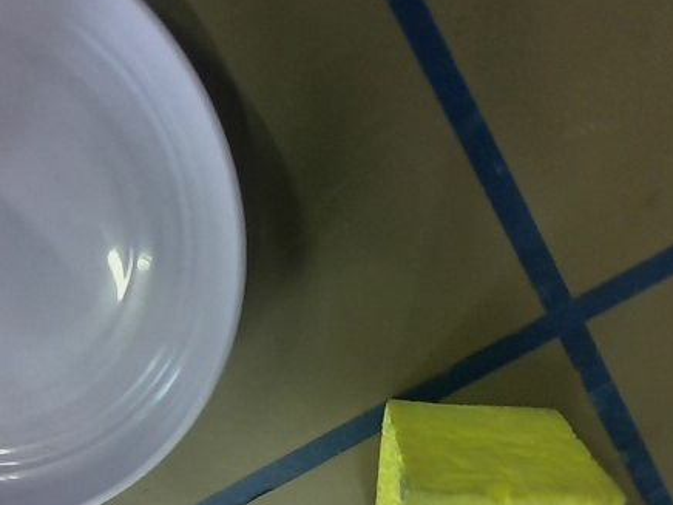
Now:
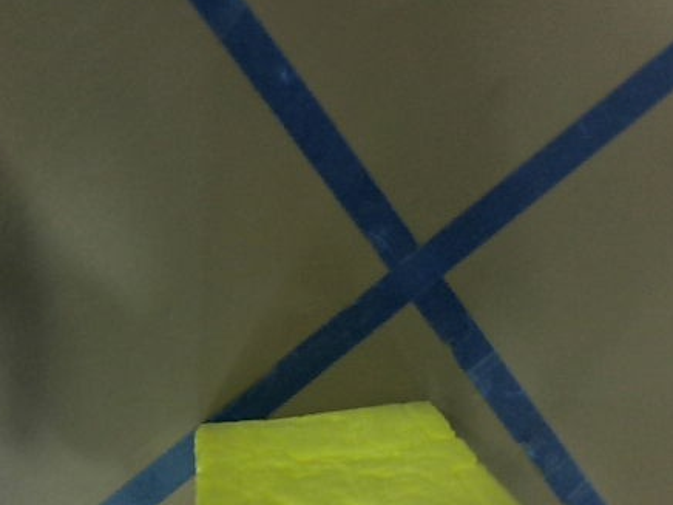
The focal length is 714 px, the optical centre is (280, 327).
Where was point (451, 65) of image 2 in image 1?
[619, 175]
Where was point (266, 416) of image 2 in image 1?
[436, 401]
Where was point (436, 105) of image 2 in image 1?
[602, 202]
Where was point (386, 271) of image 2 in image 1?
[544, 312]
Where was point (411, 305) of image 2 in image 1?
[557, 339]
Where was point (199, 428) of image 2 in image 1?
[389, 402]
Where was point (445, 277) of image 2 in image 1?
[586, 323]
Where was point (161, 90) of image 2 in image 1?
[411, 169]
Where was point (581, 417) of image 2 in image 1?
[669, 441]
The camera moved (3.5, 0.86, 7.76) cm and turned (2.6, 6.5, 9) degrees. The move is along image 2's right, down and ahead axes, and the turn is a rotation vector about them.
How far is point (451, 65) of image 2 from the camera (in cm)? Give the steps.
Match in image 1: (619, 175)
Lens distortion: small
Without the rotation = (619, 175) rotated by (-2.6, -6.5, -9) degrees = (498, 172)
Shift in y = 172 - 65 = 107 px
Pixels from centre = 172 - 327 = -155 px
Depth = (focal length × move down - pixels from centre × move ahead) / shift = (714 × 0.86 - (-155) × 7.76) / 107 = (614.04 - (-1202.8)) / 107 = 1816.84 / 107 = 17.0 cm
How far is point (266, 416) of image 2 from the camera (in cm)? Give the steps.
Match in image 1: (436, 401)
Lens distortion: small
Without the rotation = (436, 401) rotated by (-2.6, -6.5, -9) degrees = (366, 413)
Shift in x = 366 - 266 = 100 px
Pixels from centre = 366 - 280 = 86 px
Depth = (focal length × move right - pixels from centre × move ahead) / shift = (714 × 3.5 - 86 × 7.76) / 100 = (2499 - 667.36) / 100 = 1831.64 / 100 = 18.3 cm
